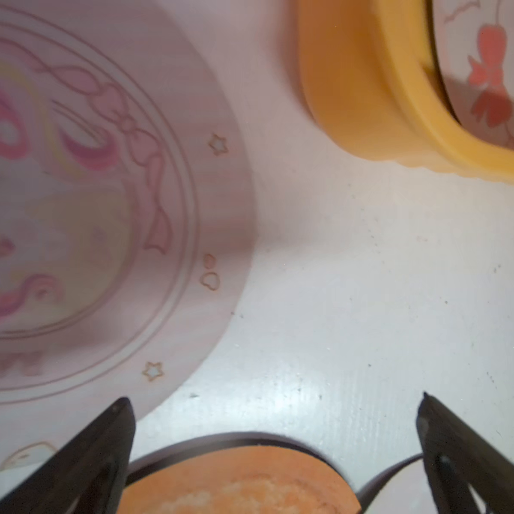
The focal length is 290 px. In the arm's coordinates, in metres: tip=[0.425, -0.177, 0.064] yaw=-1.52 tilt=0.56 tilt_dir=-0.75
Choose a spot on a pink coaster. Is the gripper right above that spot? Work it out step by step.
Pink coaster: pixel (58, 193)
Spot straight below the gripper: (230, 357)
Gap right in the picture ~ -0.065 m
Gap up in the picture ~ 0.070 m
Picture right, in the arm's axes = (cos(yaw), sin(yaw)) = (cos(-1.52), sin(-1.52)) = (0.051, -0.999)
Picture up, in the arm's axes = (-sin(yaw), cos(yaw)) = (0.999, 0.051)
Move = gap right * picture right + gap up * picture up = -0.065 * (0.051, -0.999) + 0.070 * (0.999, 0.051) = (0.067, 0.069) m
Target = tip + move = (0.425, -0.177) + (0.067, 0.069) = (0.492, -0.108) m
Length of the move = sqrt(0.067**2 + 0.069**2) = 0.096 m
Lined up (within 0.02 m)? 0.096 >= 0.02, so no
